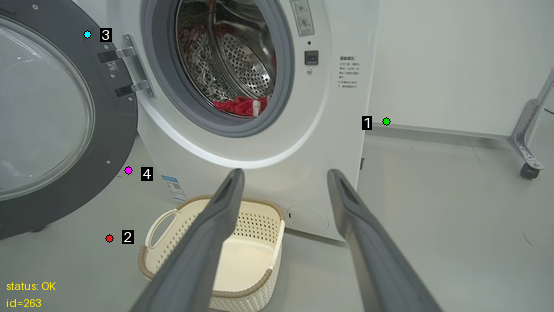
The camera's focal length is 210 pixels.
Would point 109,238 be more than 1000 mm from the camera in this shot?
No

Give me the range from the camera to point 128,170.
996 mm

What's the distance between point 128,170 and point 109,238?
441 mm

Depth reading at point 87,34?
379 mm

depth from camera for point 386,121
918 mm

